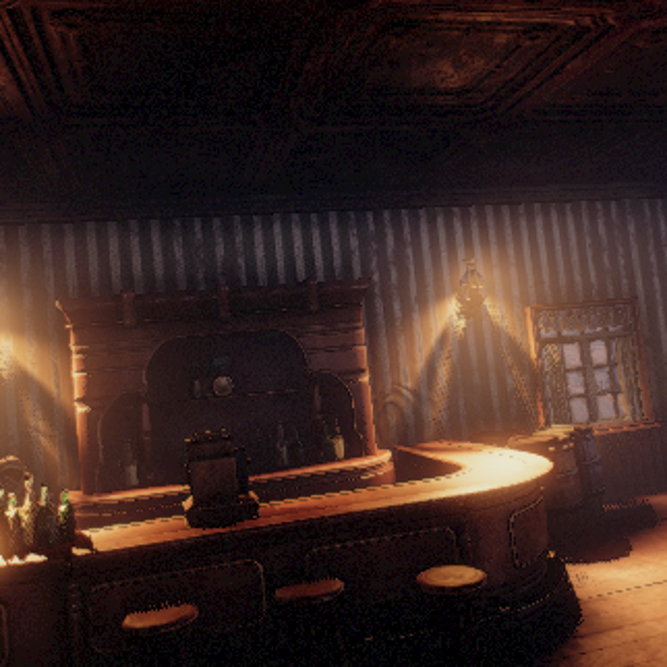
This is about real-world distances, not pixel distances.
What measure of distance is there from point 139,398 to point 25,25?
153 inches

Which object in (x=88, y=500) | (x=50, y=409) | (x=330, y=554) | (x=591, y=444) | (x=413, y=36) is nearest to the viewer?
(x=413, y=36)

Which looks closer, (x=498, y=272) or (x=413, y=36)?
(x=413, y=36)

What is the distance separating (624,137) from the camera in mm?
6664

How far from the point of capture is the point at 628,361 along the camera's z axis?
8451mm

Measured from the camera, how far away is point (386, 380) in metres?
7.68

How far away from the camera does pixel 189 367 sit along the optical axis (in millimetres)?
6807

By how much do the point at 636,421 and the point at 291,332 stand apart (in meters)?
4.61

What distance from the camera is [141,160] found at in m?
5.84

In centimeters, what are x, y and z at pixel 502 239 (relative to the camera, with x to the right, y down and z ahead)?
(208, -117, 819)

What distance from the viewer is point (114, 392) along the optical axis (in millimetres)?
6545

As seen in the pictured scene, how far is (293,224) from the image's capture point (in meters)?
7.55

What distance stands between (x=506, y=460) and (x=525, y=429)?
230 cm

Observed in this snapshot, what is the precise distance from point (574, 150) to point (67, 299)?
5367mm

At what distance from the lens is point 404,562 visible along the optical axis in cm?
460

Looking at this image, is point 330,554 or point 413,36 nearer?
point 413,36

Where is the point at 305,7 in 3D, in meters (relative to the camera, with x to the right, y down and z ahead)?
(-0.16, -1.82, 3.64)

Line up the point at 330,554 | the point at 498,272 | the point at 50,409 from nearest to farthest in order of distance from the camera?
the point at 330,554 → the point at 50,409 → the point at 498,272

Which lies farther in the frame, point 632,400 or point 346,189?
point 632,400

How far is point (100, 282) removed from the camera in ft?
22.9

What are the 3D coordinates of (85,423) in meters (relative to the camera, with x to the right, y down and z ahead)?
(-2.42, 0.87, 6.46)

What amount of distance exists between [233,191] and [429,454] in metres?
3.46

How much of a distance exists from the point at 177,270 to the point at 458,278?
3.32m
